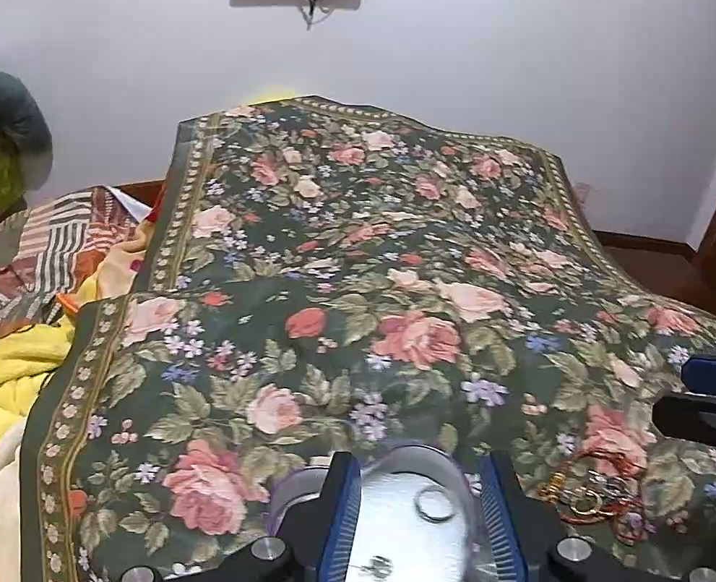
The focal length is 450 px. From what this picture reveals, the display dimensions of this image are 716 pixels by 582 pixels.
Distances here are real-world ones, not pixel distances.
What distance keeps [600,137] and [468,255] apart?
1.549m

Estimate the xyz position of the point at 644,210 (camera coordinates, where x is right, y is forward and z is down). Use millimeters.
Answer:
(1373, 1832, -448)

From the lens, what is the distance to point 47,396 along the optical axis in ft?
0.886

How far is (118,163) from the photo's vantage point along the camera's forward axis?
56.05 inches

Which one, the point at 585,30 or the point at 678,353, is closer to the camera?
the point at 678,353

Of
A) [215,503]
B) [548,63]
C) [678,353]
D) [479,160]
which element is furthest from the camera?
[548,63]

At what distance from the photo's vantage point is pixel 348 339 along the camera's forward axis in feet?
0.982

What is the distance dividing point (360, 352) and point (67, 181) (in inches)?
65.28

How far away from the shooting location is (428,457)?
0.713 ft

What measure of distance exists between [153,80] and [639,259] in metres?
2.237

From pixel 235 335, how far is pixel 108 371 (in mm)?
102

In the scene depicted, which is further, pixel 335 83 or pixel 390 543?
pixel 335 83

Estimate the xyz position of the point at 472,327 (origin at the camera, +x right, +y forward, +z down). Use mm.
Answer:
(84, 319, 26)

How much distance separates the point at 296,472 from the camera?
202 millimetres

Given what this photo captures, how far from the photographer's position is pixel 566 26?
1312 mm

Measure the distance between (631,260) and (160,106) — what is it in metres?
2.117

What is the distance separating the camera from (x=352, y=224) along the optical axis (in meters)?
0.587

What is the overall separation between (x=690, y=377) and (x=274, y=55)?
58.82 inches

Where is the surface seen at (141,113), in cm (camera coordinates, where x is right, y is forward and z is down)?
(-77.1, 134.0, -63.5)

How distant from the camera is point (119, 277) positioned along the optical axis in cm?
50.1

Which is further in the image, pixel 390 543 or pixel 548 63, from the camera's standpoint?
pixel 548 63

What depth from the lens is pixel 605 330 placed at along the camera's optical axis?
1.062 feet

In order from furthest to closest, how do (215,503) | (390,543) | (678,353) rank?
(678,353) > (215,503) > (390,543)
